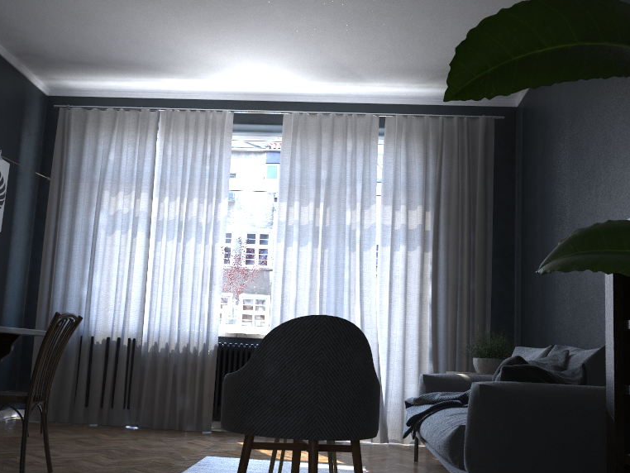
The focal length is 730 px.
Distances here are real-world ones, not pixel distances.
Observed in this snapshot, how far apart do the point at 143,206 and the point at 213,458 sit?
8.77 feet

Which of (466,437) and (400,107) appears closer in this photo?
(466,437)

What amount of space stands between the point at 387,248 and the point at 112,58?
2.77 meters

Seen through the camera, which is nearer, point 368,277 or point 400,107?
point 368,277

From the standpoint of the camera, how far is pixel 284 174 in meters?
6.38

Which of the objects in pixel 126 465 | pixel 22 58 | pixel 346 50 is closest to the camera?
pixel 126 465

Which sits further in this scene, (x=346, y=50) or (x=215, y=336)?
(x=215, y=336)

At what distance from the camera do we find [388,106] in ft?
21.7

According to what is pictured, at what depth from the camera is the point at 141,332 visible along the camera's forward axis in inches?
243

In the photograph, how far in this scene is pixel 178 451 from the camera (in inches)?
187

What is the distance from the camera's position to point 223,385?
289 centimetres

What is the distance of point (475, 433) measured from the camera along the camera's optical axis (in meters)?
2.87

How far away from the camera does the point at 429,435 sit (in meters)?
3.71

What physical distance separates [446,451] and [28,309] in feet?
14.9

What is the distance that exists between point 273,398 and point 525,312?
3704 millimetres

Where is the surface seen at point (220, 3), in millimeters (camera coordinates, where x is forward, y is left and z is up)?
(4993, 644, 1581)

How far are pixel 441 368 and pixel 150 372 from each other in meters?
2.43

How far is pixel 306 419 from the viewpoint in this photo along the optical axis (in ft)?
8.75

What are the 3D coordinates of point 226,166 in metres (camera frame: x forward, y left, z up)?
(6.42, 0.78, 0.61)

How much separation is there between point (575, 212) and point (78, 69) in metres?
4.20

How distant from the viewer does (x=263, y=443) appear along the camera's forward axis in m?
2.85

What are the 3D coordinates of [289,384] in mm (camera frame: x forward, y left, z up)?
(2680, 93, -545)

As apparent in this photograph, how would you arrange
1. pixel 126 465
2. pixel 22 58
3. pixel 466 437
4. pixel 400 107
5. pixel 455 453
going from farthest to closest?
pixel 400 107, pixel 22 58, pixel 126 465, pixel 455 453, pixel 466 437
